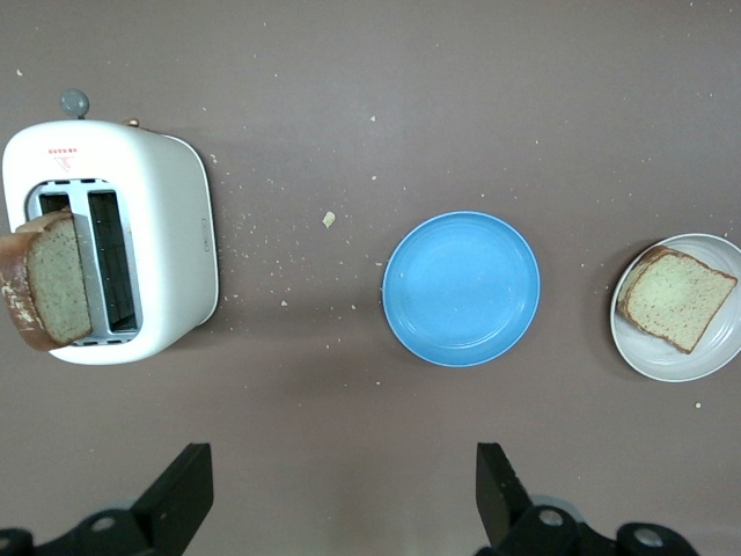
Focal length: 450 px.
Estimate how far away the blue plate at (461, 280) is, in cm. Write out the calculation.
Real span ≈ 20.0 cm
Edges: (382, 289), (538, 289)
Apparent span = 538 - 382 = 156 px
Distance = focal length × real span / apparent span = 450 × 20.0 / 156 = 57.7 cm
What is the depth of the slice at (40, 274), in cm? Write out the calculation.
Real span ≈ 10.6 cm
Edges: (31, 220), (53, 349)
Apparent span = √((53 - 31)² + (349 - 220)²) = 131 px
Distance = focal length × real span / apparent span = 450 × 10.6 / 131 = 36.4 cm
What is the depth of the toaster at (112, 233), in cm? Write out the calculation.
Real span ≈ 21.6 cm
Edges: (95, 121), (132, 360)
Apparent span = √((132 - 95)² + (360 - 121)²) = 242 px
Distance = focal length × real span / apparent span = 450 × 21.6 / 242 = 40.2 cm
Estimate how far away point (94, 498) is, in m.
0.62
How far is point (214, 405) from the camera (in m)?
0.60
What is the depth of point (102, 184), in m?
0.39
